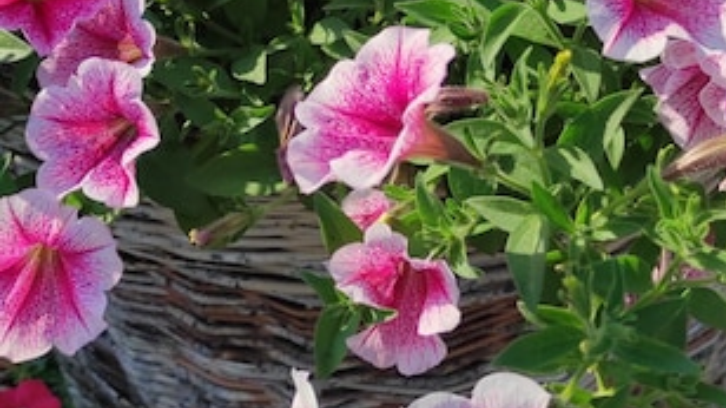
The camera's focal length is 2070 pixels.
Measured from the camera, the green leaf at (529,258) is 62.7 centimetres away.
